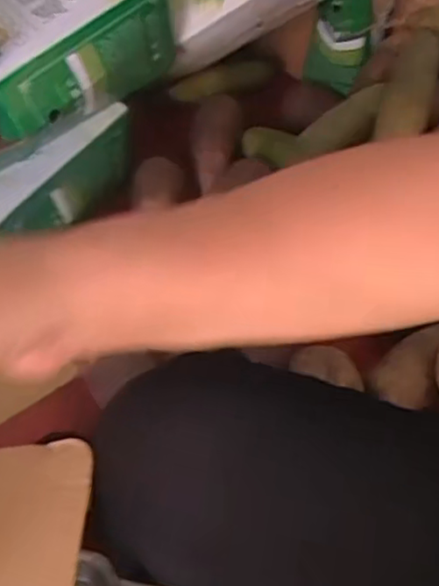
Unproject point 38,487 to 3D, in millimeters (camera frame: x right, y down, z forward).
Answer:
(-91, 97, 304)

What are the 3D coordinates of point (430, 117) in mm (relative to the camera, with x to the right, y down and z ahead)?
(282, -234, 879)

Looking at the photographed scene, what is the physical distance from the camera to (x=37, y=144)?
79.9 cm

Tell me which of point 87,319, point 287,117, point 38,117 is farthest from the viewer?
point 287,117

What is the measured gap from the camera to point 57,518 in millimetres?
291

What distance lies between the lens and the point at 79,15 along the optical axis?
0.781 m

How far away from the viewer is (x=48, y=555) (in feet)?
0.928

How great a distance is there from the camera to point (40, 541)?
288 millimetres

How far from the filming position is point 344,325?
263 millimetres

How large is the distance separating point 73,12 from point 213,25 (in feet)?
0.618

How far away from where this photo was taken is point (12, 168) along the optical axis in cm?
81.3

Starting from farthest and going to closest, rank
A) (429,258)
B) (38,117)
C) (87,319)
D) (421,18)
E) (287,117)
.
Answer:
(287,117), (421,18), (38,117), (429,258), (87,319)

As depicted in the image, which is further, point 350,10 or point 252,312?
point 350,10

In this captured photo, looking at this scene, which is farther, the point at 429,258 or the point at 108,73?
the point at 108,73

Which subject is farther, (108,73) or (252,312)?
(108,73)

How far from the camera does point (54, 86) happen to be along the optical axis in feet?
2.505

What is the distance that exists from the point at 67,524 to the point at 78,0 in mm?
701

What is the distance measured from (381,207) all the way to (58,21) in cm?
65.4

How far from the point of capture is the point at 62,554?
28.0 centimetres

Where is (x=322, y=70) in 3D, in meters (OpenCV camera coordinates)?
(0.168, -0.366, 1.076)

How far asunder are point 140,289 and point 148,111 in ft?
2.925

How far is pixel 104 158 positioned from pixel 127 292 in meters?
0.696

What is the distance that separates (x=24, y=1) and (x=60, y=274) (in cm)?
70.5
